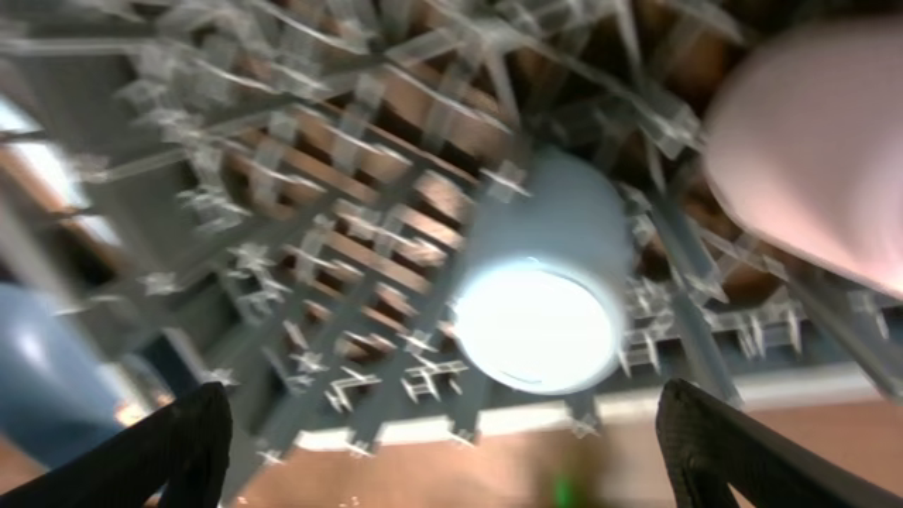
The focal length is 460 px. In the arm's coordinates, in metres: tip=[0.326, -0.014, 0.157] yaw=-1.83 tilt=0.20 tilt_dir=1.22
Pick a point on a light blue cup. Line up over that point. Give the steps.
Light blue cup: pixel (543, 302)
Spot straight below the gripper: (484, 288)
Offset right in the picture ≈ 0.019 m
Offset up in the picture ≈ -0.003 m
Picture right, in the arm's axes = (cos(yaw), sin(yaw)) = (cos(-1.83), sin(-1.83)) = (-0.256, -0.967)
Picture up, in the arm's axes = (-sin(yaw), cos(yaw)) = (0.967, -0.256)
Move = offset right * picture right + offset up * picture up = 0.019 * (-0.256, -0.967) + (-0.003) * (0.967, -0.256) = (-0.008, -0.018) m
Target = tip + move = (0.326, -0.014) + (-0.008, -0.018) = (0.318, -0.032) m
Length of the move = sqrt((-0.008)^2 + (-0.018)^2) = 0.01970 m
Lined up before moving (within 0.02 m)? 0.01970 < 0.02, so yes
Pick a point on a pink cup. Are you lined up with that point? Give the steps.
Pink cup: pixel (811, 157)
Spot straight below the gripper: (484, 288)
Offset right in the picture ≈ 0.083 m
Offset up in the picture ≈ 0.046 m
Picture right, in the arm's axes = (cos(yaw), sin(yaw)) = (cos(-1.83), sin(-1.83)) = (-0.256, -0.967)
Picture up, in the arm's axes = (-sin(yaw), cos(yaw)) = (0.967, -0.256)
Move = offset right * picture right + offset up * picture up = 0.083 * (-0.256, -0.967) + 0.046 * (0.967, -0.256) = (0.023, -0.092) m
Target = tip + move = (0.326, -0.014) + (0.023, -0.092) = (0.349, -0.106) m
Length of the move = sqrt(0.023^2 + (-0.092)^2) = 0.095 m
Lined up (within 0.02 m)? 0.095 >= 0.02, so no
